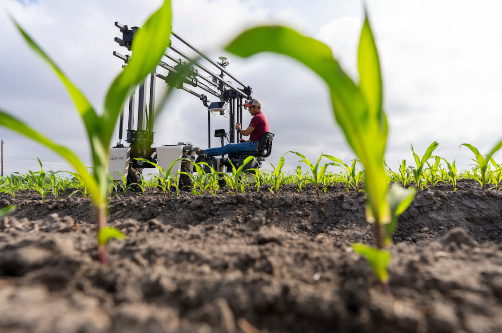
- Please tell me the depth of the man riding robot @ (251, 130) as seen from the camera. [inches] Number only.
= 161.1
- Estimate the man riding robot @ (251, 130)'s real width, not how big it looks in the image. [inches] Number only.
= 17.1
